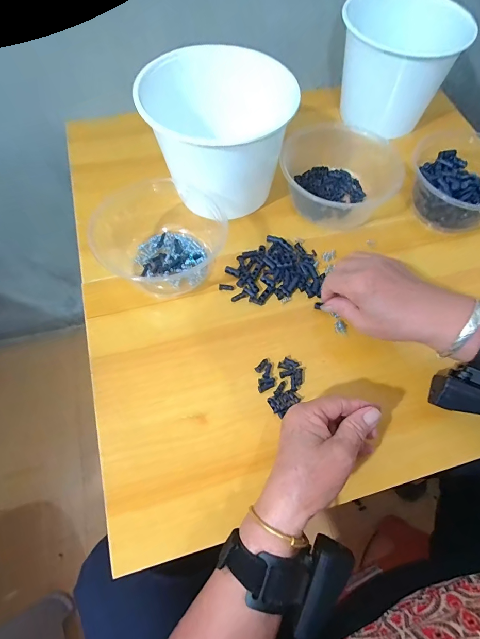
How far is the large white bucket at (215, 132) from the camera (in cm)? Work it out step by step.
Opposite edges: (226, 45), (227, 220)
Physical size ≈ 20.1 cm
Size in the image = √((227 - 226)² + (220 - 45)²) = 175 px
Focal length ≈ 340 px
Depth = focal length × physical size / size in the image = 340 × 20.1 / 175 = 39.1 cm
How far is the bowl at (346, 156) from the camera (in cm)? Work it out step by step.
Opposite edges: (281, 170), (404, 170)
Physical size ≈ 15.8 cm
Size in the image = 404 - 281 = 123 px
Depth = focal length × physical size / size in the image = 340 × 15.8 / 123 = 43.7 cm
